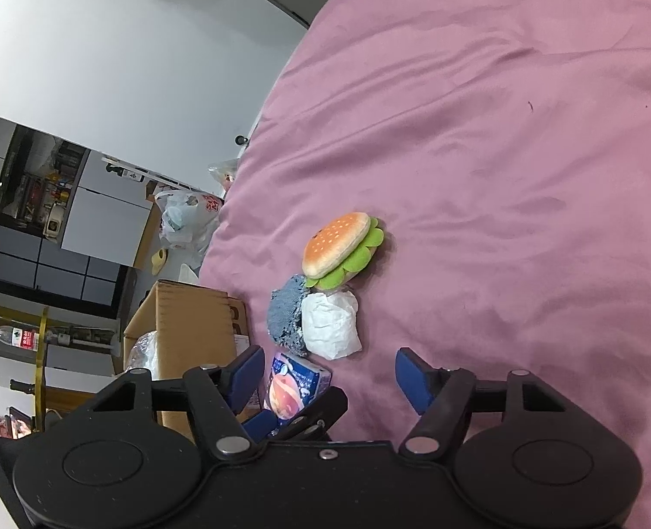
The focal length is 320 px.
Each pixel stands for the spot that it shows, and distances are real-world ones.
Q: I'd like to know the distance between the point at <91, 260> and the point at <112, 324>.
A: ~617 mm
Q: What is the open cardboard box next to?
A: A pink-covered surface
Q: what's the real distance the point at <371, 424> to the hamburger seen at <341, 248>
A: ~112 mm
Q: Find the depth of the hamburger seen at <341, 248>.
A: ~194 mm
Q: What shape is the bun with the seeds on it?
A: Round
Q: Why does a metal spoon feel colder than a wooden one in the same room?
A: Metal conducts heat away from your hand faster than wood does.
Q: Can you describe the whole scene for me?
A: A black gripper with blue pads reaches over a pink sheet that holds a burger-like item, a crumpled white item, a blue-grey textured item and a small blue packet. Off to the side are a cardboard box, white plastic bags and a cluttered area with shelves. The room appears turned sideways in the photo.
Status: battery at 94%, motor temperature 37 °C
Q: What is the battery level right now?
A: 94%
